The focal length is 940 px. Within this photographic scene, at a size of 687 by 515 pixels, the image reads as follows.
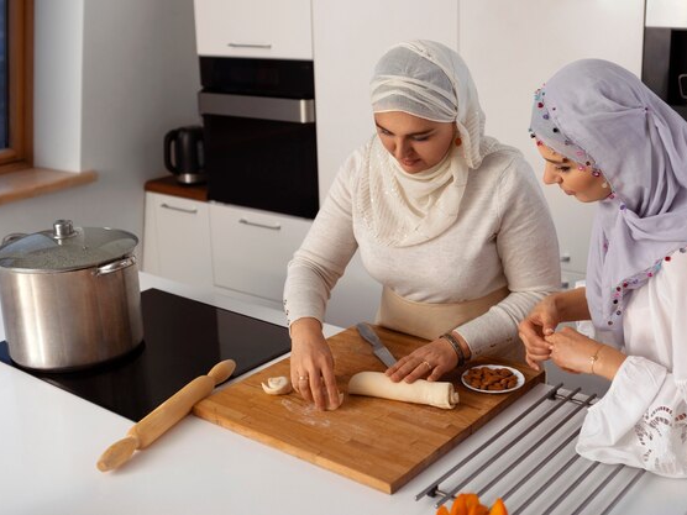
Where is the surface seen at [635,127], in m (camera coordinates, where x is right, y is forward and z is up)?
(0.37, 1.19, 0.16)

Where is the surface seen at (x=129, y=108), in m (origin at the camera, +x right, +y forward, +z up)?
(-0.81, 3.55, 0.56)

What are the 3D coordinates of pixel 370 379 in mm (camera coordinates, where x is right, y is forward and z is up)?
(41, 1462, -190)

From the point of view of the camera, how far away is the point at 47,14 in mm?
3381

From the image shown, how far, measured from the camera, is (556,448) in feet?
4.26

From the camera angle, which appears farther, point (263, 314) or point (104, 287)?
point (263, 314)

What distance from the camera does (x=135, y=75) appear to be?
3.54 metres

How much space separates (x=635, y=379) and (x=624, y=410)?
0.04 metres

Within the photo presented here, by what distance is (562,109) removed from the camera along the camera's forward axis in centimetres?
122

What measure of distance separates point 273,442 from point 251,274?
6.82 ft

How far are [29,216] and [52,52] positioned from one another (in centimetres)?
61

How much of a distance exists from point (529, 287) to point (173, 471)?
28.8 inches

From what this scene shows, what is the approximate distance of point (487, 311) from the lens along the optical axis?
1728mm

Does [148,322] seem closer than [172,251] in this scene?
Yes

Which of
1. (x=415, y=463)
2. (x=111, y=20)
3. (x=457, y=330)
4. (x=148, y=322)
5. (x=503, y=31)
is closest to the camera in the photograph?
(x=415, y=463)

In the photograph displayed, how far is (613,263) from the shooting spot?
1.26 m

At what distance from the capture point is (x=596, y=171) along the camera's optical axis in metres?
1.23

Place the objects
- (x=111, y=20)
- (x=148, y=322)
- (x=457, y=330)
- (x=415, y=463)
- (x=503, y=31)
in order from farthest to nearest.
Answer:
(x=111, y=20) → (x=503, y=31) → (x=148, y=322) → (x=457, y=330) → (x=415, y=463)

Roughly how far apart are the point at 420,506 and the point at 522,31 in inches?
65.4

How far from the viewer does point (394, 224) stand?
5.78ft

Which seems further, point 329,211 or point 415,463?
point 329,211

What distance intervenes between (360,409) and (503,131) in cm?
140

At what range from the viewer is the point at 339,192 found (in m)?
1.81
